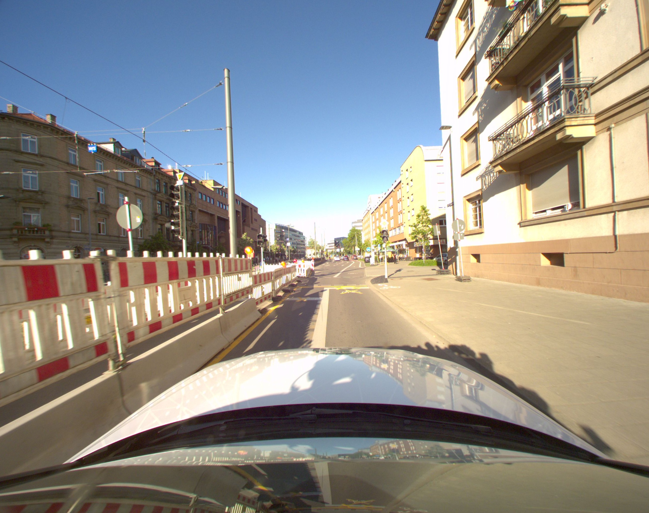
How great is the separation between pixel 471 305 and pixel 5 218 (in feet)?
126

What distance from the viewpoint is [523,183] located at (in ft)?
29.2

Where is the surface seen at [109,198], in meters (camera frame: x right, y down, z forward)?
(-28.46, -7.22, 31.47)

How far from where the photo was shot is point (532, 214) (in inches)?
345

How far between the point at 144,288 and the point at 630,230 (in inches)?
384

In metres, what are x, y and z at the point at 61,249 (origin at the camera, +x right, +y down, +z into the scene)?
(-28.25, -0.54, 25.64)

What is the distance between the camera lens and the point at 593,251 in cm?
660

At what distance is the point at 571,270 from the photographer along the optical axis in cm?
724

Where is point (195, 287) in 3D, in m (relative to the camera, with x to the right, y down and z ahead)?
(-2.04, 0.49, 3.72)

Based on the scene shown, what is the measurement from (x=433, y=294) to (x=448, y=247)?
25.8ft

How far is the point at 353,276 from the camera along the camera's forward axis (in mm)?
18025

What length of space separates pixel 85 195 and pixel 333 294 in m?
35.2

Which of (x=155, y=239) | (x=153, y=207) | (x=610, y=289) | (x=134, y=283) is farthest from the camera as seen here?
(x=153, y=207)

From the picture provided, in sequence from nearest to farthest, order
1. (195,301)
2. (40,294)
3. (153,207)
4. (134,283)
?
(40,294) → (134,283) → (195,301) → (153,207)

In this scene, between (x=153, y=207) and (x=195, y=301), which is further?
(x=153, y=207)

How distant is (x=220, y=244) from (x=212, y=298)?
2177 inches

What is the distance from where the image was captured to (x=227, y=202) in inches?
419

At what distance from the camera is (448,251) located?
14.9 m

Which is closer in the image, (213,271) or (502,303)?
(213,271)

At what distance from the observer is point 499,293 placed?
24.6 feet

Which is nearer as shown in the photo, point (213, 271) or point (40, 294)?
point (40, 294)

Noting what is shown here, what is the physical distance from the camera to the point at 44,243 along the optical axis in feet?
80.1

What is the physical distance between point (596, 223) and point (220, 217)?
67560 millimetres
